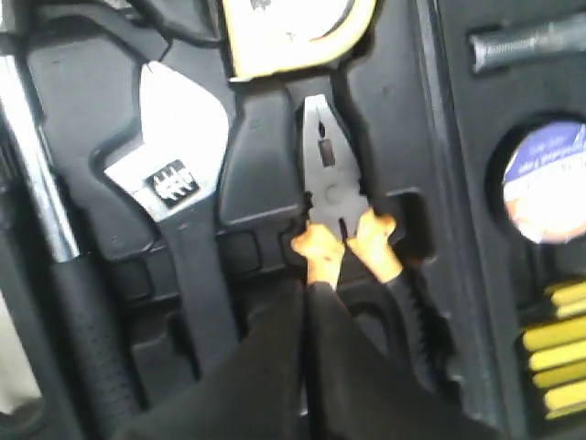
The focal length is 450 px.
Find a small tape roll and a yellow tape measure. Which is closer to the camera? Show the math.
Small tape roll: at (547, 181), depth: about 20.0 cm
Yellow tape measure: at (293, 27), depth: about 16.6 cm
Depths: 16.6 < 20.0
Answer: yellow tape measure
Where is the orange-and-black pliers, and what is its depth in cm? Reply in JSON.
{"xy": [327, 183], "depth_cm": 19.2}
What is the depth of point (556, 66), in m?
0.194
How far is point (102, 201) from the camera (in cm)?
17.6
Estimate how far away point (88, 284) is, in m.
0.181
